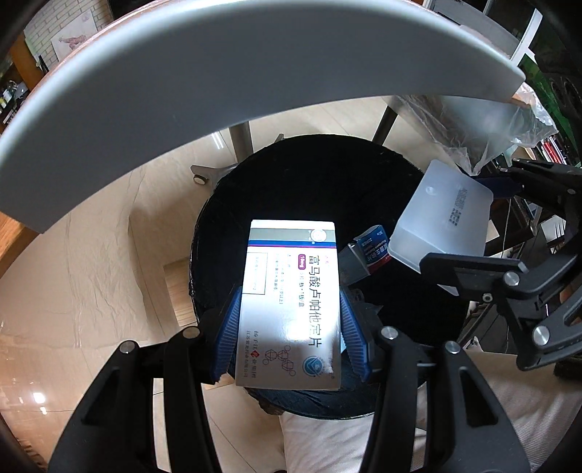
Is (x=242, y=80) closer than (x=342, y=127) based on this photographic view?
Yes

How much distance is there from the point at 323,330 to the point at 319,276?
0.085 ft

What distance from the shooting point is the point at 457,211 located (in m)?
0.096

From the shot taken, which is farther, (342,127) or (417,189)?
(342,127)

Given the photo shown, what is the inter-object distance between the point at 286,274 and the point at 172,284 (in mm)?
371

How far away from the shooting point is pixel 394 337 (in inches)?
2.66

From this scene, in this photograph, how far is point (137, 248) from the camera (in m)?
0.732

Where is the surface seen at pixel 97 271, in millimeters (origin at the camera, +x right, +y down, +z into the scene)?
(-577, 100, 486)

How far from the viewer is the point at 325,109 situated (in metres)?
1.005

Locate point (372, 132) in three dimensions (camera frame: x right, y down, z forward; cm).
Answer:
(41.1, -51.8, 96.0)

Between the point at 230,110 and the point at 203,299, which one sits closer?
the point at 230,110

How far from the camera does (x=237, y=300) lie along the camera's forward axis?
0.318 ft

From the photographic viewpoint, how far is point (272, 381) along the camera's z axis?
7.5 centimetres

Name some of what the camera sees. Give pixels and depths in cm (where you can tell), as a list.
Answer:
- plastic case (441,222): 9.2 cm
- table (254,61): 3.9 cm
- white medicine box (291,291): 10.0 cm
- black-lined trash bin (309,174)

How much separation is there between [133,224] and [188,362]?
3.093ft

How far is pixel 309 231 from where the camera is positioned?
0.383 feet

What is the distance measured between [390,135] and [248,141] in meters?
0.777

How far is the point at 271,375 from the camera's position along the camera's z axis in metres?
0.076
